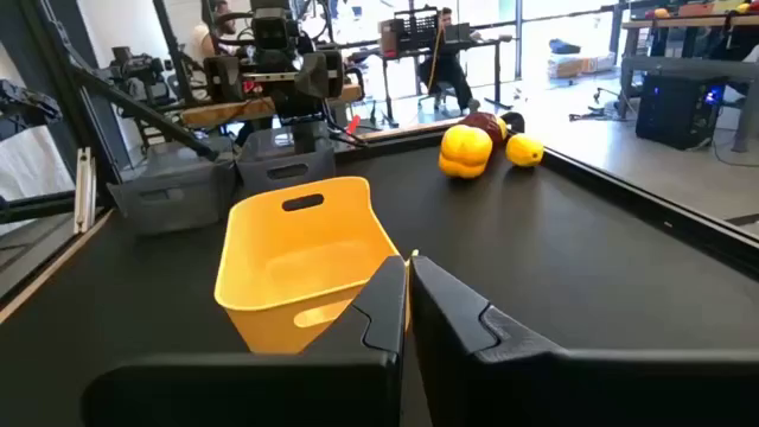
Select the object that is smaller in real life: the yellow fruit @ x=525, y=148 or the yellow bell pepper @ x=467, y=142. yellow fruit
For the yellow bell pepper @ x=467, y=142 to reach the location of the yellow fruit @ x=525, y=148, what distances along the camera's left/right, up/down and forward/back are needed? Answer in centimeters. Count left and down and forward as positive. (-9.2, +0.5, +2.0)
